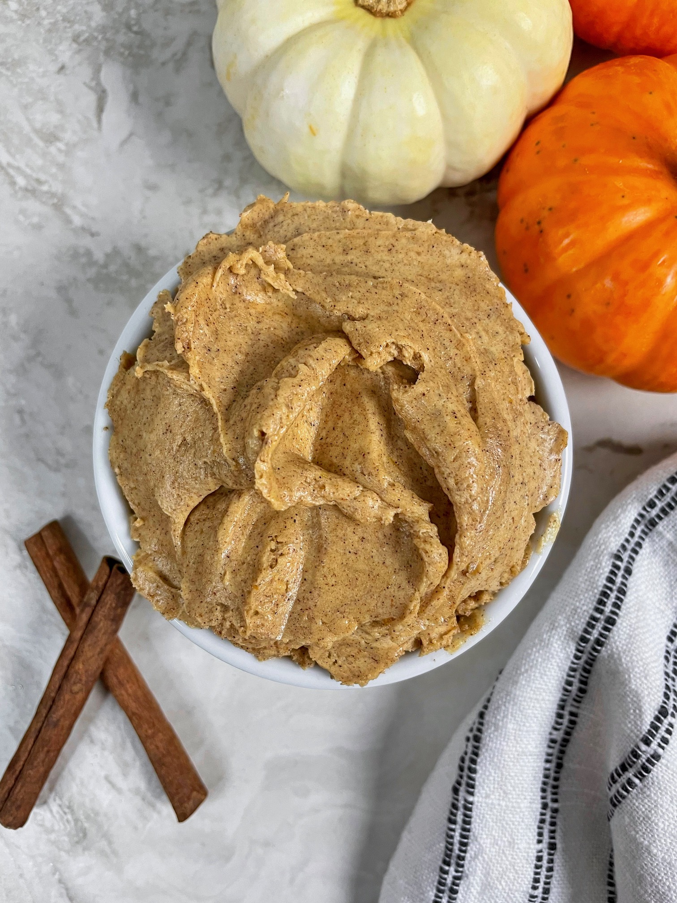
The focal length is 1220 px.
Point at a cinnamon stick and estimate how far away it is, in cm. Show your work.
Position in the image: (119, 675)
Opposite edges: (40, 532), (195, 808)
Span in the image = √((195 − 40)² + (808 − 532)²) = 317 px
Physical span ≈ 7.9 cm
Depth = focal length × physical span / span in the image = 1220 × 7.9 / 317 = 30.4 cm
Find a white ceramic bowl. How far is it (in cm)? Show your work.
Position in the image: (285, 664)
Opposite edges: (97, 491), (559, 517)
Span in the image = √((559 − 97)² + (517 − 491)²) = 463 px
Physical span ≈ 9.7 cm
Depth = focal length × physical span / span in the image = 1220 × 9.7 / 463 = 25.6 cm
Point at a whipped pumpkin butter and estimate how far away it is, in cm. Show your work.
Position in the image: (331, 439)
Opposite edges: (327, 670), (335, 204)
Span in the image = √((335 − 327)² + (670 − 204)²) = 466 px
Physical span ≈ 9.0 cm
Depth = focal length × physical span / span in the image = 1220 × 9.0 / 466 = 23.6 cm
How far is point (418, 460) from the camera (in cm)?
23.9
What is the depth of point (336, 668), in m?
0.252
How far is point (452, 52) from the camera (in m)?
0.261
